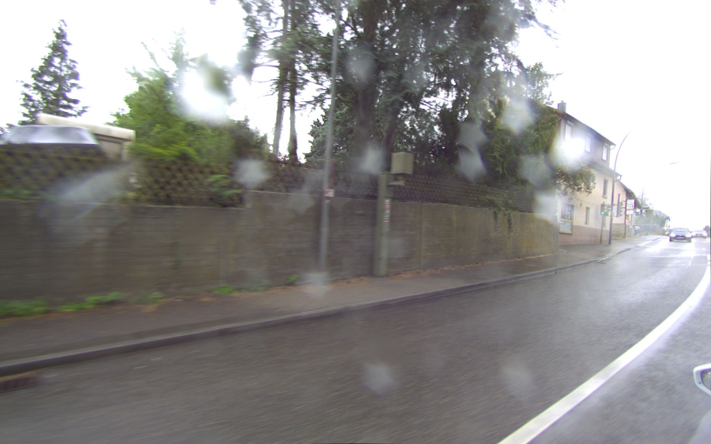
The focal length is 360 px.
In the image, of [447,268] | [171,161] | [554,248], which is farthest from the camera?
[554,248]

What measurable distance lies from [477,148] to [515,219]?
403 cm

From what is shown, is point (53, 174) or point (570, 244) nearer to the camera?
point (53, 174)

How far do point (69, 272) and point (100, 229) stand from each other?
0.73 meters

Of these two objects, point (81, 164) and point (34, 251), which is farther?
point (81, 164)

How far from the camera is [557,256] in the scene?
15.8 m

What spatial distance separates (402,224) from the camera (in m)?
10.6

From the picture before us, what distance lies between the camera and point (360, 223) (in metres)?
9.47

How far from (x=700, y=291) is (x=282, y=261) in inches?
384

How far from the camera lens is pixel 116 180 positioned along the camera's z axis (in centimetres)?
600

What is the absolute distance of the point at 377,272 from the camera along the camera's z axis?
9.41m

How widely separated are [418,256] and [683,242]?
2846cm

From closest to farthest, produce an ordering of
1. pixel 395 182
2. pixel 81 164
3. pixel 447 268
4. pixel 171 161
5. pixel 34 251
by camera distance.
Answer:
1. pixel 34 251
2. pixel 81 164
3. pixel 171 161
4. pixel 395 182
5. pixel 447 268

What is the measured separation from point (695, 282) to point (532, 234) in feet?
24.8

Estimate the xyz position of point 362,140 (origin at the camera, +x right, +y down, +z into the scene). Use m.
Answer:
(0.15, -2.71, 12.18)

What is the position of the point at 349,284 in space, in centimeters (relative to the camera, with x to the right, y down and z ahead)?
(-20, 126, 798)

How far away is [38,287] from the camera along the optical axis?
5309 mm

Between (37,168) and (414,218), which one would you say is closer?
(37,168)

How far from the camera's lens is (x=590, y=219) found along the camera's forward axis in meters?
28.5

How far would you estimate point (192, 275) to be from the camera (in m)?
6.69

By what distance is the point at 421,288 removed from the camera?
25.9ft

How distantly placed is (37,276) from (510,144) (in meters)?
17.2

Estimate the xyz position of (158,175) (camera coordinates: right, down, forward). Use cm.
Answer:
(-351, -83, 641)
